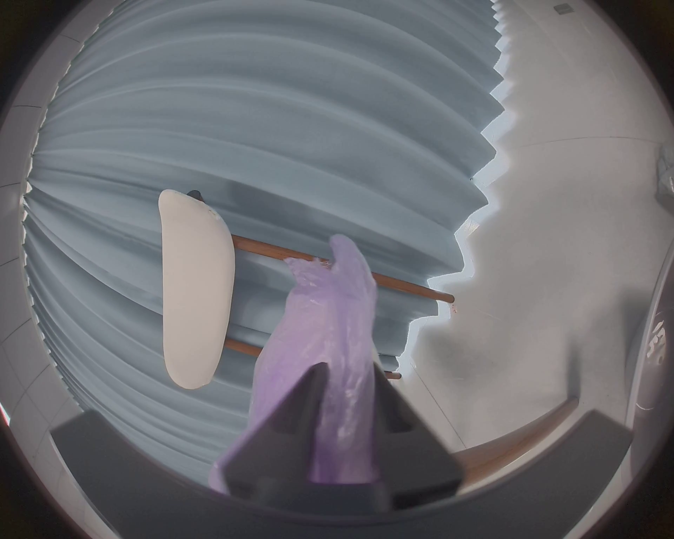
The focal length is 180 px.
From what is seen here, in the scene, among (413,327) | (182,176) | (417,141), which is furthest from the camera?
(413,327)

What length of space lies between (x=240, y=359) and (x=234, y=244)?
0.390 meters

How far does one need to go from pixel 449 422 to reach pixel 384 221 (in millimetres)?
560

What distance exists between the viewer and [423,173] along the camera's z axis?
39.7 centimetres

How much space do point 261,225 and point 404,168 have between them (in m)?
0.392

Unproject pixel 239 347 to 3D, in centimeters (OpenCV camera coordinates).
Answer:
(-27.5, 21.9, 45.6)

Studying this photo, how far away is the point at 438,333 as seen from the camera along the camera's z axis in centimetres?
51.6

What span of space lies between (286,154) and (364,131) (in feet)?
0.661

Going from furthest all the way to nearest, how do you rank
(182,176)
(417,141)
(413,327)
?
(413,327), (417,141), (182,176)

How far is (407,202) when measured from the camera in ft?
1.559

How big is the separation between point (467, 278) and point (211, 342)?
729mm

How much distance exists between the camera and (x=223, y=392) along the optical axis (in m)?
0.510

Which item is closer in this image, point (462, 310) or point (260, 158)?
point (260, 158)

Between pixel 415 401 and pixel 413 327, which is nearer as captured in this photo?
pixel 415 401

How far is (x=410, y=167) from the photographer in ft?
1.291

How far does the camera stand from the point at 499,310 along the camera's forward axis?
13.64 inches

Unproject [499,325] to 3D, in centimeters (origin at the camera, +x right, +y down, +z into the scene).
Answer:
(39.0, 13.3, 33.4)

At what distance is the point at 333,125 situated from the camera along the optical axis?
336mm

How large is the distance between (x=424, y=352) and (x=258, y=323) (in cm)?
53.7

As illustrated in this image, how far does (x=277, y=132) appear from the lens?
358 millimetres

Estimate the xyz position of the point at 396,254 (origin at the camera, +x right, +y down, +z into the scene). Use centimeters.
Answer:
(16.5, -4.4, 49.0)

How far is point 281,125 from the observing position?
34.3cm

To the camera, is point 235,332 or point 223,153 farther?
point 235,332
